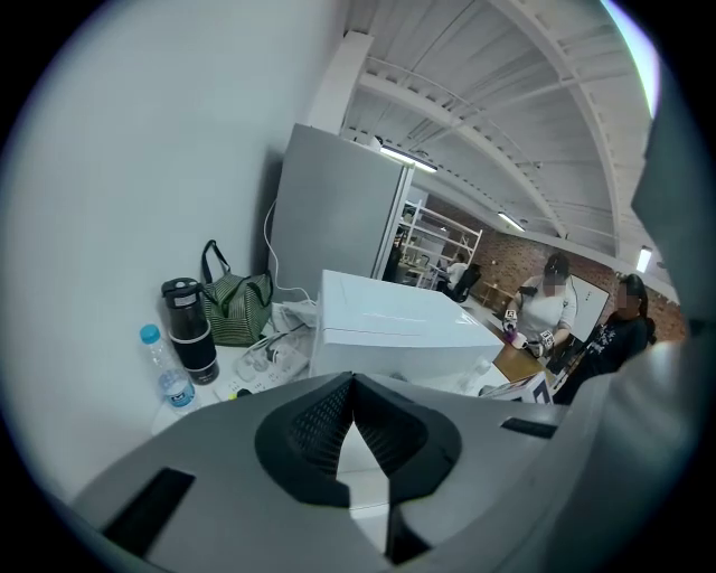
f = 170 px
Which would the camera see as farther away: the spot at (295, 160) or the spot at (258, 357)? Answer: the spot at (295, 160)
The spot at (319, 168): how much farther than the spot at (210, 218) (inches)? Answer: 9.7 inches
what depth is the spot at (298, 362) at
Report lengths in inches. Answer: 16.5 inches
How do the spot at (224, 270) and the spot at (393, 229) compare, which is closer to the camera? Answer: the spot at (224, 270)
